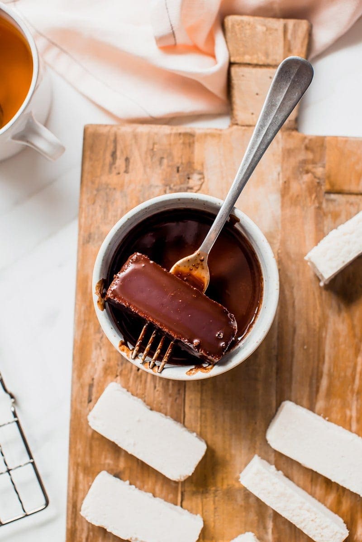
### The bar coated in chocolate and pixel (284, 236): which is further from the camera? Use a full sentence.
Comparing the bar coated in chocolate with pixel (284, 236), the object at greater depth is pixel (284, 236).

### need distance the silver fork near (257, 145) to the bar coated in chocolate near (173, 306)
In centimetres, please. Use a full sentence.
The distance from the silver fork near (257, 145) to the bar coated in chocolate near (173, 306) is 9.3 centimeters.

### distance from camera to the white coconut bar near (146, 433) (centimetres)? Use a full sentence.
The distance from the camera to the white coconut bar near (146, 433) comes out to 45.7 centimeters.

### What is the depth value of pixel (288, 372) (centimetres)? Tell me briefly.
Looking through the camera, pixel (288, 372) is about 46.1 centimeters away.

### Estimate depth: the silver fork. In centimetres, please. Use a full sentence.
The silver fork has a depth from the camera of 40.3 centimeters.

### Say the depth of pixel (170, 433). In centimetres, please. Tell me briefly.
Along the camera's viewing axis, pixel (170, 433) is 45.5 centimeters out.

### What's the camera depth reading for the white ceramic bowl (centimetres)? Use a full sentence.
From the viewpoint of this photo, the white ceramic bowl is 41.8 centimeters away.

